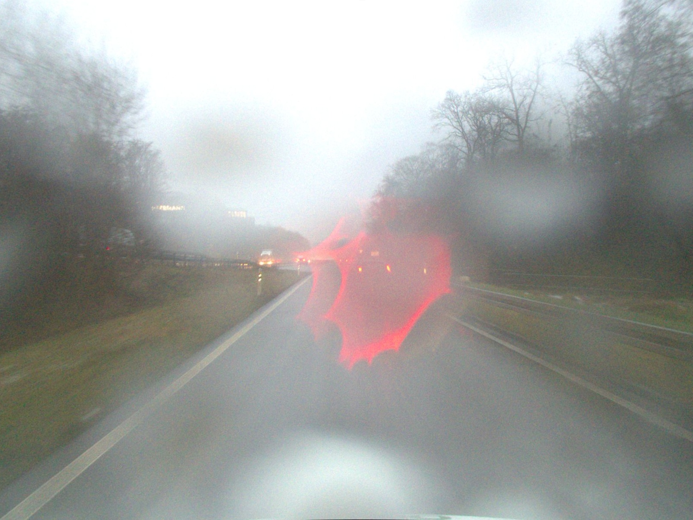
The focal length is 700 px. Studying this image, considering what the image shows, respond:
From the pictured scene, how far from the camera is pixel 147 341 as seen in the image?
40.5ft

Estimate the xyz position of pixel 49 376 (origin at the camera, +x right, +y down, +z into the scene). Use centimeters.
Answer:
(-377, 141, 895)

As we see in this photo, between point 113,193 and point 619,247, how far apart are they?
1245 inches

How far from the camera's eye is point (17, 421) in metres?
6.60

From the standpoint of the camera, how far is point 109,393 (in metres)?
8.05

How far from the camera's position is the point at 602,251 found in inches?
1519

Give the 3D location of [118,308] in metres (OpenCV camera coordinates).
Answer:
(-7.38, 1.48, 22.79)

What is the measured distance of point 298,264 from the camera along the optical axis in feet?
188

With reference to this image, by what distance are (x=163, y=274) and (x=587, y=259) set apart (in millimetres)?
22709

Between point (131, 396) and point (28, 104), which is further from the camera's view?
point (28, 104)

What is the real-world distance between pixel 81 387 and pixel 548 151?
38410 millimetres

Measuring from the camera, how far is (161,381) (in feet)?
28.9

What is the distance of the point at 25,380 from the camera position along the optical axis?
28.5 ft

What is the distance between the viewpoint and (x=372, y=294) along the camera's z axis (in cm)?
2738

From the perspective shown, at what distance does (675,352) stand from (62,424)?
654 cm

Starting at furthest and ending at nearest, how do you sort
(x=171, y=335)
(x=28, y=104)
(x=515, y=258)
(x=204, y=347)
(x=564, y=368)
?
(x=515, y=258) > (x=28, y=104) > (x=171, y=335) > (x=204, y=347) > (x=564, y=368)

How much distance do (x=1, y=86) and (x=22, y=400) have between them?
11.4 m

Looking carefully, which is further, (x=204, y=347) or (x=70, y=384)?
(x=204, y=347)

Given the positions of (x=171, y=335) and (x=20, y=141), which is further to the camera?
(x=20, y=141)

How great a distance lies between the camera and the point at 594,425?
6486mm

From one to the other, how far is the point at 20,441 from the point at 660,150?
114ft

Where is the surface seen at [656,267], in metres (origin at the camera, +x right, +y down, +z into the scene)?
(17.99, 0.41, 40.27)

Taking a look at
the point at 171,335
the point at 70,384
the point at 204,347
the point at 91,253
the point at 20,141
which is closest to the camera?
the point at 70,384
